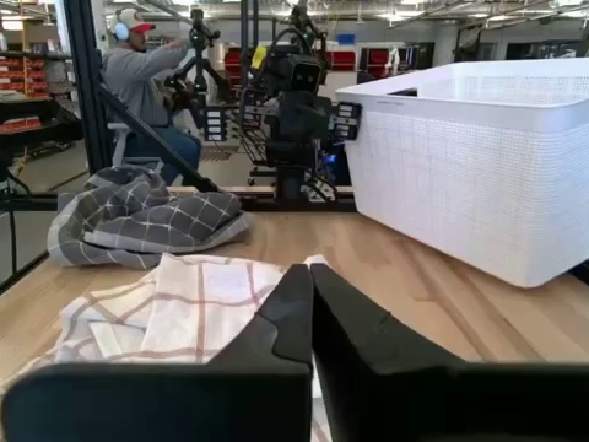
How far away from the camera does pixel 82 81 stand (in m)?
0.677

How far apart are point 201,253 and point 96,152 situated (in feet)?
1.059

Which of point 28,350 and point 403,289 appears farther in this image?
point 403,289

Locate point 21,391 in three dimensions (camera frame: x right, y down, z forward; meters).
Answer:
(-0.024, 0.015, 0.033)

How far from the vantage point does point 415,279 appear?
1.638ft

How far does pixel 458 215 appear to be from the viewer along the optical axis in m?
0.514

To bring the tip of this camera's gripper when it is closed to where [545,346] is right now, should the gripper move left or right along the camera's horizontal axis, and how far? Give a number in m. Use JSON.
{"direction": "right", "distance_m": 0.232}

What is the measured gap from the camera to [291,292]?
3.48 inches

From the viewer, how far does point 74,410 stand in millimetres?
34

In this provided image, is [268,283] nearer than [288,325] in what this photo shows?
No

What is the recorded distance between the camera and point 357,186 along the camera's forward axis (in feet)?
2.221

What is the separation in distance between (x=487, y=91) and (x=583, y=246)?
372 mm

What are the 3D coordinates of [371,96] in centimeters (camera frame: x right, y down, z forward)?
(10.6, -17.4, 56.4)

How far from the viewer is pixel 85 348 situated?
34.0 centimetres

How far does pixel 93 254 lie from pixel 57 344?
19.7cm

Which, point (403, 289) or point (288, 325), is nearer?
point (288, 325)

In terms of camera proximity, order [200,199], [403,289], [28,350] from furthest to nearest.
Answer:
[200,199]
[403,289]
[28,350]

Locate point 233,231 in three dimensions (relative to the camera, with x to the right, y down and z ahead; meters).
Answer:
(-0.095, 0.016, 0.619)

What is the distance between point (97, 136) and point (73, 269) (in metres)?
0.320

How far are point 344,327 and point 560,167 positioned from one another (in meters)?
0.412

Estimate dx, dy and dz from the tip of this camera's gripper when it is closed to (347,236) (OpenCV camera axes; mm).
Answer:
(77, 5, 505)

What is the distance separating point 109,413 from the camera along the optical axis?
0.034 metres

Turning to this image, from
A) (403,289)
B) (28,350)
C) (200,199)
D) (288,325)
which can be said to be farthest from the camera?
(200,199)

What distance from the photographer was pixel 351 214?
0.709 m

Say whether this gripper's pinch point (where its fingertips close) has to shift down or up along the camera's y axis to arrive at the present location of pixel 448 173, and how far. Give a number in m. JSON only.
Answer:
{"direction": "up", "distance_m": 0.077}

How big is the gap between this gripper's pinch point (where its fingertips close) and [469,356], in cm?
32.0

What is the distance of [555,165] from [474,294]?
0.163 m
